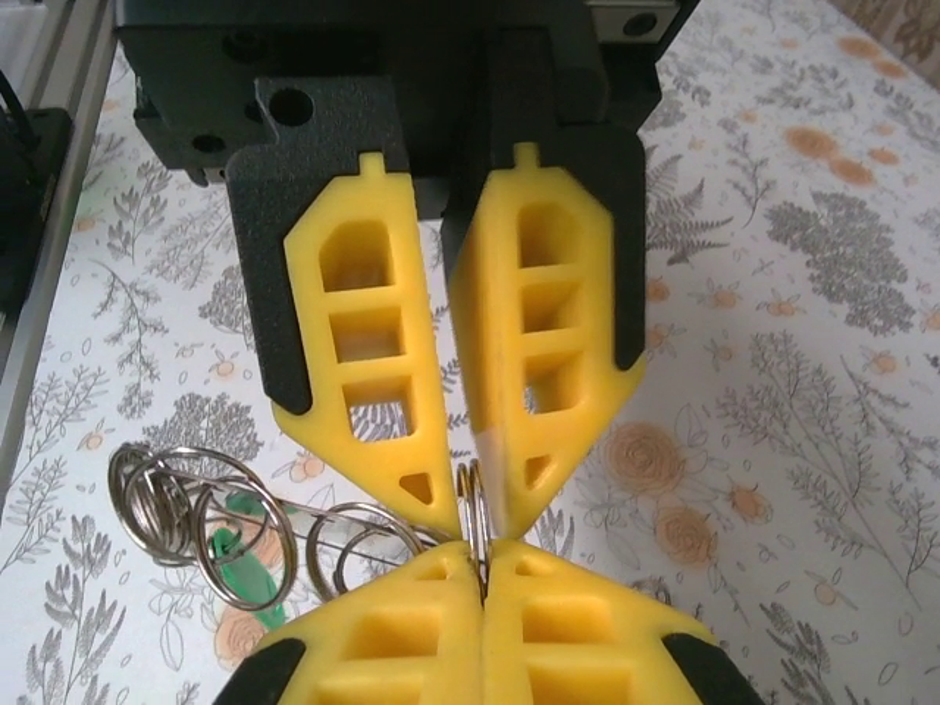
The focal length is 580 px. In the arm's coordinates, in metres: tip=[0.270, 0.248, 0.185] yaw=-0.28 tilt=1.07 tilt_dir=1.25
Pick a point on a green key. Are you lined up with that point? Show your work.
Green key: at (244, 564)
Going straight down, the gripper lands at: (455, 686)
Offset right in the image ≈ -0.096 m
Offset up in the image ≈ 0.048 m
Image right, in the arm's axes = (cos(yaw), sin(yaw)) = (cos(-0.28), sin(-0.28)) = (0.961, -0.276)
Image up, in the arm's axes = (-sin(yaw), cos(yaw)) = (0.276, 0.961)
Move = offset right × image right + offset up × image up = -0.096 × (0.961, -0.276) + 0.048 × (0.276, 0.961) = (-0.079, 0.073) m
Target = tip + move = (0.270, 0.248) + (-0.079, 0.073) = (0.191, 0.321) m
Distance to move = √((-0.079)² + 0.073²) = 0.108 m
Lined up (within 0.02 m)? 0.108 ≥ 0.02, so no
